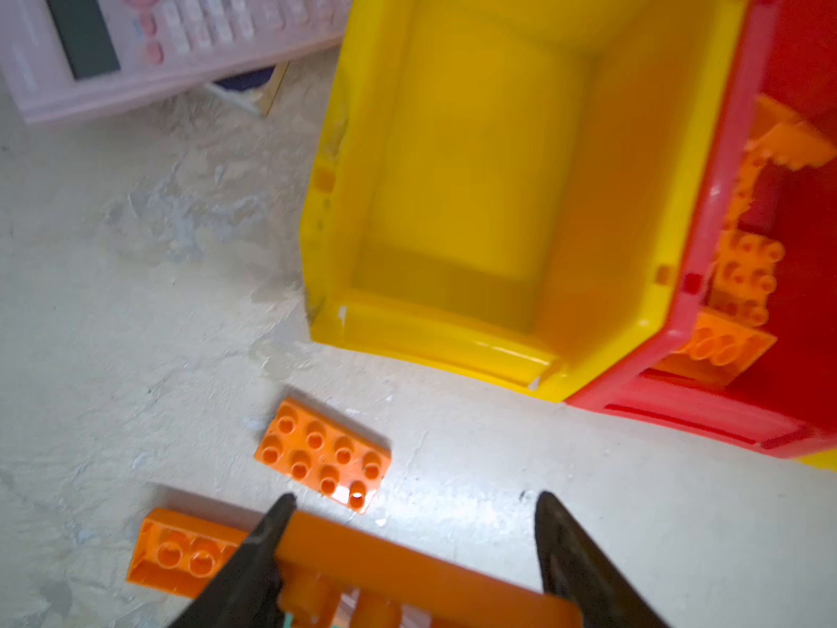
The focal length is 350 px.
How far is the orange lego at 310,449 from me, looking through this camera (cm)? 18.0
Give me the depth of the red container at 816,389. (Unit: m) 0.166
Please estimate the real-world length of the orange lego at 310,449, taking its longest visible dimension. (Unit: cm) 6.3
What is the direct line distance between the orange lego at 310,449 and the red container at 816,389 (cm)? 24.4
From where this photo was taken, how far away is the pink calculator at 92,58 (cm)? 14.8
